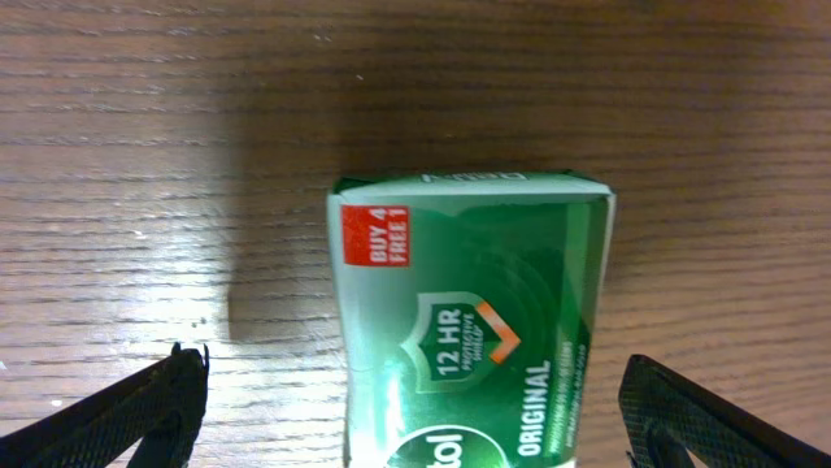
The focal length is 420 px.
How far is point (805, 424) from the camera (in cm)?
13.8
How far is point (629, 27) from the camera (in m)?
0.096
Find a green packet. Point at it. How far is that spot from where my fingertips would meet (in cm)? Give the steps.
Where the fingertips would meet: at (410, 386), depth ~ 9.5 cm
Green packet: at (469, 251), depth ~ 7.8 cm
Forward = object depth - fingertip depth = 7.8 - 9.5 = -1.7 cm
Right of the fingertips ~ 1.1 cm
Down from the fingertips ~ -3.1 cm
Distance = sqrt(forward**2 + right**2 + down**2) = sqrt((-1.7)**2 + 1.1**2 + (-3.1)**2) = 3.7 cm
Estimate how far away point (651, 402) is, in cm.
8.3
